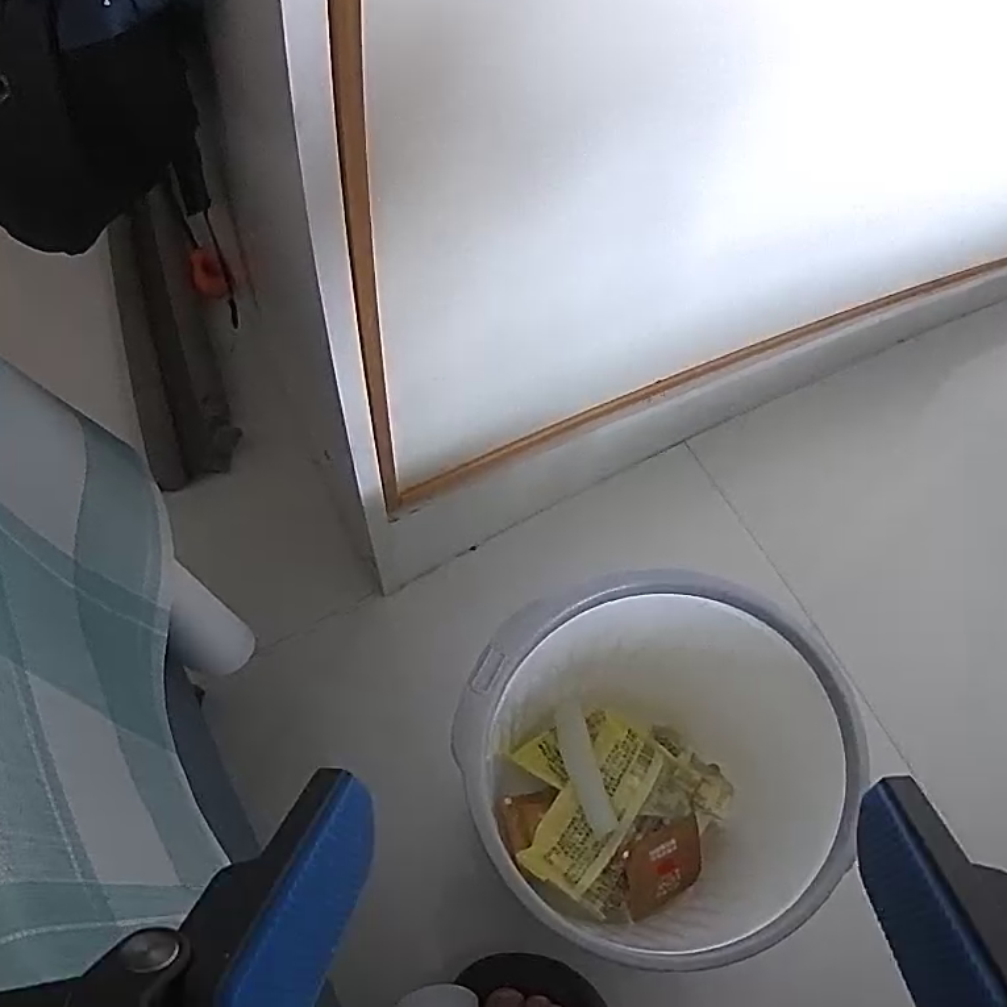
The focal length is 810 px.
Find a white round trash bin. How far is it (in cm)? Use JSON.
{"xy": [687, 652], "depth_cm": 46.5}
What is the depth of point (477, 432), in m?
0.479
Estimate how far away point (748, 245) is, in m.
0.453
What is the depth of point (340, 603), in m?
0.593
